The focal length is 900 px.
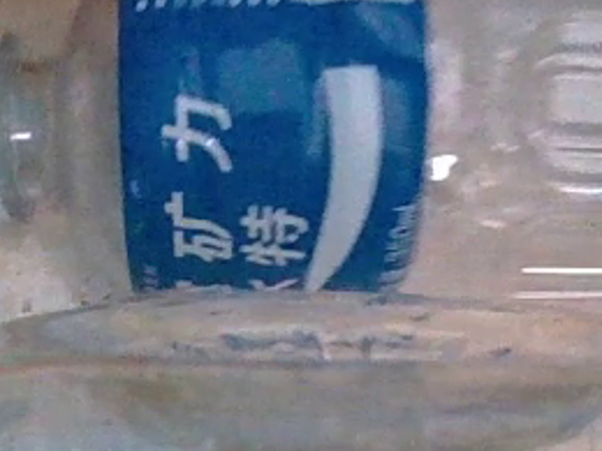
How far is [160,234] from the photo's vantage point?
139 mm

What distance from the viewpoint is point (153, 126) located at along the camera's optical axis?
132 millimetres

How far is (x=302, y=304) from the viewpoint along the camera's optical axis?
15.0 cm

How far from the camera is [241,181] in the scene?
135 millimetres

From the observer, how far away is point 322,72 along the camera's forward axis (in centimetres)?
13.4

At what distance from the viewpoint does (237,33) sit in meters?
0.14

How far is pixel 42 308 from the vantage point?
175 millimetres

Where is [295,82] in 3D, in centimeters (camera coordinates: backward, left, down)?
(-13.4, 0.1, -2.1)

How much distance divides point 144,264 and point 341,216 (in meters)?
0.03

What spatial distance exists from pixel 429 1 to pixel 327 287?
49mm

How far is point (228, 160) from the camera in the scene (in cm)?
13.4

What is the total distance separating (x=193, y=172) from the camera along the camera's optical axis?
13.4cm

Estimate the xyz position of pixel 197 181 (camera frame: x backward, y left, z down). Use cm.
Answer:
(-13.4, 1.5, -0.6)

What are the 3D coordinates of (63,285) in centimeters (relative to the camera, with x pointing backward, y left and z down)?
(-17.7, 4.6, 1.2)

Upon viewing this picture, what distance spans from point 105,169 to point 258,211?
0.03m
